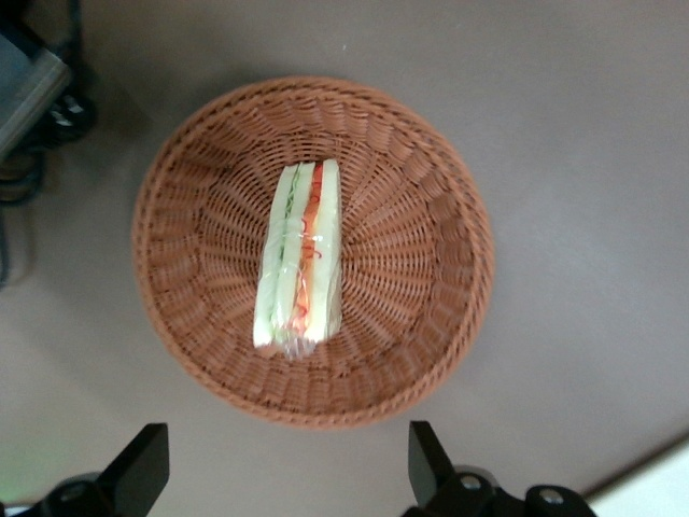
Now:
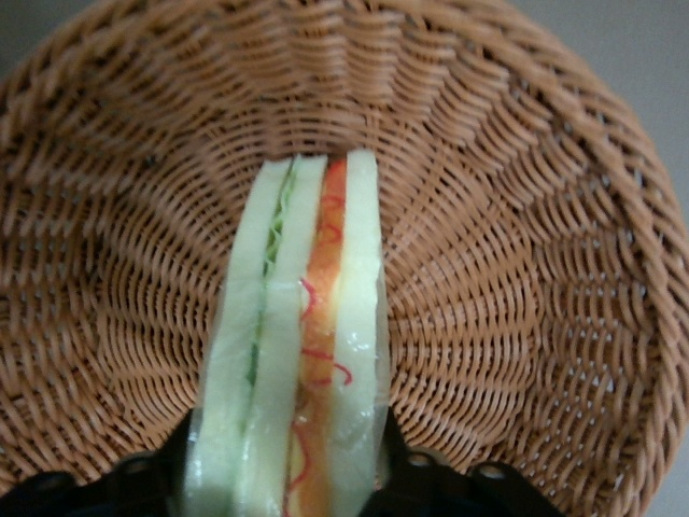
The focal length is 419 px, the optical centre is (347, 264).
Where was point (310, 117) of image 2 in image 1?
[307, 142]
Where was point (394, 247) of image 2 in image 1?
[352, 206]
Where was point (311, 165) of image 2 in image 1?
[307, 167]
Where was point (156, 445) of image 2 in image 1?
[232, 324]
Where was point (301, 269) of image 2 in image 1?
[301, 214]
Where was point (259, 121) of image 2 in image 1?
[281, 145]
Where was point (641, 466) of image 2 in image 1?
[470, 307]
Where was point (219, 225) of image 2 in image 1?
[263, 199]
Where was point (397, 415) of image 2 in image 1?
[360, 298]
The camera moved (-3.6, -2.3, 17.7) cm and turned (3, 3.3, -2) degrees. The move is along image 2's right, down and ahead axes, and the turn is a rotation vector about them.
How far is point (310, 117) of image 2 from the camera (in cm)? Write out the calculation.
Same point in image 1: (307, 142)
Lens distortion: small
Corrected for the turn = (307, 142) rotated by (-3, -3.3, 2) degrees = (287, 163)
Disparity in y = 163 − 117 = 46 px
Pixels from centre = 163 − 264 = -101 px
Depth = (focal length × move down − pixels from centre × move ahead) ÷ disparity = (419 × (-2.3) − (-101) × 17.7) ÷ 46 = (-963.7 − (-1787.7)) ÷ 46 = 824 ÷ 46 = 17.9 cm
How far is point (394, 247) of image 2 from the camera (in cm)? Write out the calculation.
Same point in image 1: (352, 206)
Lens distortion: small
Corrected for the turn = (352, 206) rotated by (-3, -3.3, 2) degrees = (330, 228)
Disparity in x = 330 − 394 = -64 px
Pixels from centre = 330 − 347 = -17 px
Depth = (focal length × move right − pixels from centre × move ahead) ÷ disparity = (419 × (-3.6) − (-17) × 17.7) ÷ (-64) = (-1508.4 − (-300.9)) ÷ (-64) = -1207.5 ÷ (-64) = 18.9 cm
